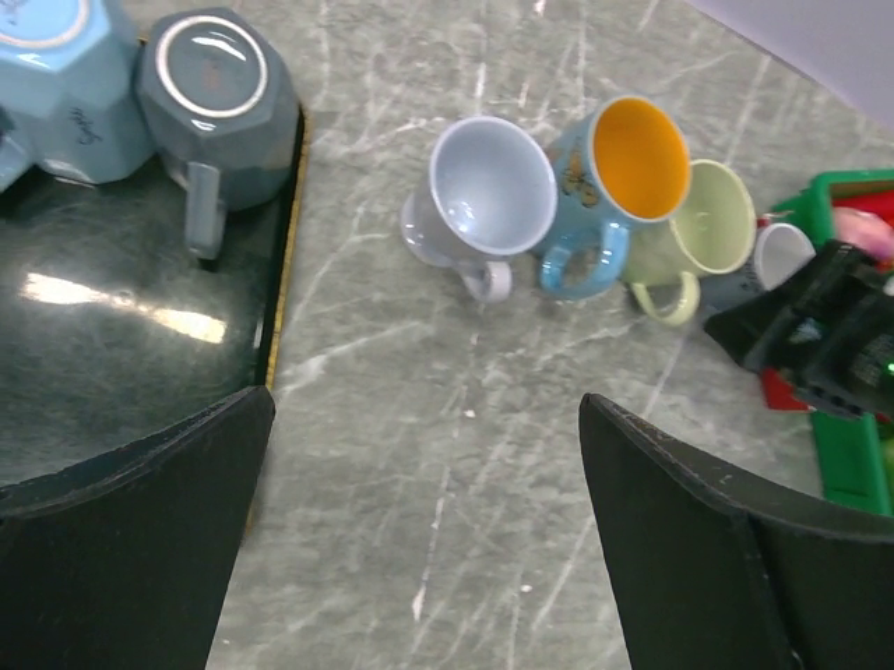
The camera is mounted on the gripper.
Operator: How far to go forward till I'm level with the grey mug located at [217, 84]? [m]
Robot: Something like 0.166 m.
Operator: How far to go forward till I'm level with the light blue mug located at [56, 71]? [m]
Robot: Something like 0.152 m.
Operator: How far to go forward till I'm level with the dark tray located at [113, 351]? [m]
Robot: Something like 0.117 m.
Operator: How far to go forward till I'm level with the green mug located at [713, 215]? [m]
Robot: Something like 0.280 m.
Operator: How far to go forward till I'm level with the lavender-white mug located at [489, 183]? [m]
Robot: Something like 0.231 m.
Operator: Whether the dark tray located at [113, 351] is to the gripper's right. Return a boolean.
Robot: false
